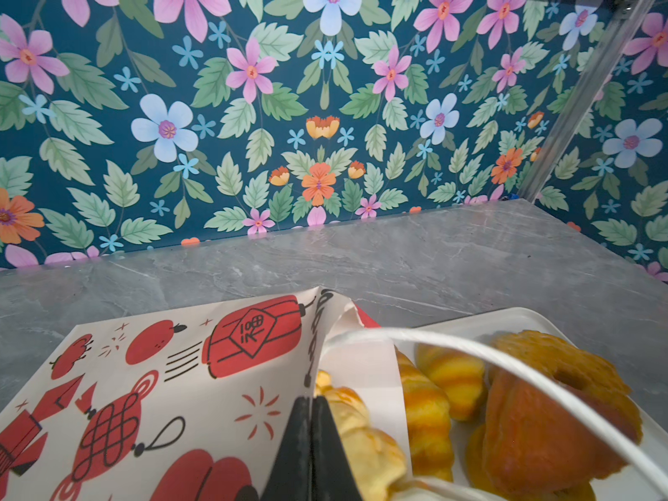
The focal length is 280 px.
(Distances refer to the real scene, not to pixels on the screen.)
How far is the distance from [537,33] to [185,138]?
25.65 inches

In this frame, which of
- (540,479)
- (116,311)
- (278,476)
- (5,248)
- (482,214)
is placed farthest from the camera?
(482,214)

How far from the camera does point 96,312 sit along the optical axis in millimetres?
354

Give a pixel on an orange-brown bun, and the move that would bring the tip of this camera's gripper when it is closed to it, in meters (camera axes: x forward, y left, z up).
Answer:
[535, 433], offset (0.147, -0.172, -0.088)

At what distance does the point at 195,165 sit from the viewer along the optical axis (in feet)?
1.441

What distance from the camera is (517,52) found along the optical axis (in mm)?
557

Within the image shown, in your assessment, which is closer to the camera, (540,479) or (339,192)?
(540,479)

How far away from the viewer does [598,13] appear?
1.880ft

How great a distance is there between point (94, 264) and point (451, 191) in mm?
735

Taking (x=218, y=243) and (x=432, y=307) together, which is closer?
(x=432, y=307)

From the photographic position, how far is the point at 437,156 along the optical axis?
62.4 cm

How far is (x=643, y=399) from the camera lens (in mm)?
368

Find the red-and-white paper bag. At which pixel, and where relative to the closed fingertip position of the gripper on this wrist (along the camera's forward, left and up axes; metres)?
[170, 390], offset (0.041, 0.074, -0.014)

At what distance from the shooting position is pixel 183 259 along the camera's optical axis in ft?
1.469

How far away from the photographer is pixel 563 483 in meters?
0.229

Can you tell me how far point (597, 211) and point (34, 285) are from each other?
3.548ft

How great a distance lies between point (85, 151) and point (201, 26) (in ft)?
0.750

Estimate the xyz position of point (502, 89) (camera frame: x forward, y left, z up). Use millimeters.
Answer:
(592, -335, 301)

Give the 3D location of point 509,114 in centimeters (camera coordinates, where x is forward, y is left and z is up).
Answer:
(63.6, -37.3, 27.3)
